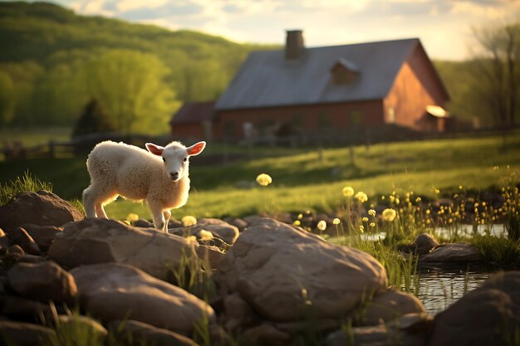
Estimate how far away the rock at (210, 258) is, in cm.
844.5
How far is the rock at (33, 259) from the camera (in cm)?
724.6
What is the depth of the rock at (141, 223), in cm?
1174.6
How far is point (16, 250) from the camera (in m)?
7.727
